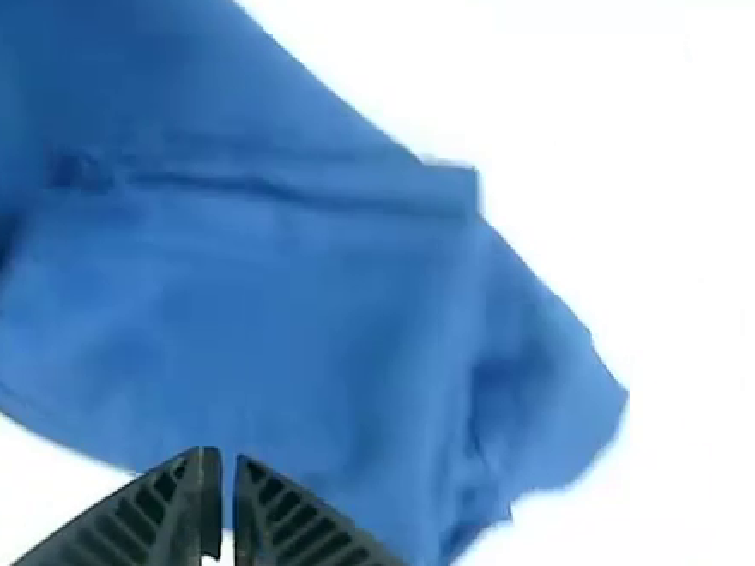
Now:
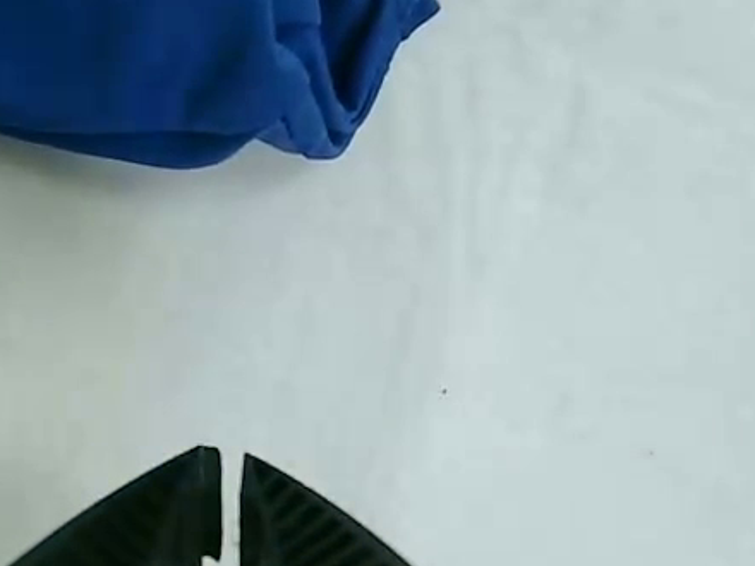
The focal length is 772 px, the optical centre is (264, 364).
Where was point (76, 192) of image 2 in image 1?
hidden
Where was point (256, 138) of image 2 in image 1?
hidden
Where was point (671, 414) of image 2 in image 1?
out of view
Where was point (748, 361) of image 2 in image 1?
out of view
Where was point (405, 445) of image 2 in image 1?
out of view
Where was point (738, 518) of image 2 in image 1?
out of view
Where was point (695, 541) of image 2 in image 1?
out of view
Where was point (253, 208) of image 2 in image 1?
out of view
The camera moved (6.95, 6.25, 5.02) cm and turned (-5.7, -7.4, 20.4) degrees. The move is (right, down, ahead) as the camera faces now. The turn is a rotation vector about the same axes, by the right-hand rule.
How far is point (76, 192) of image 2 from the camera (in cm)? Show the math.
Match in image 1: hidden, so can't triangulate
Depth ≈ 17.1 cm
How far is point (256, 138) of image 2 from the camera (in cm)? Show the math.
Match in image 1: hidden, so can't triangulate
Depth ≈ 16.6 cm
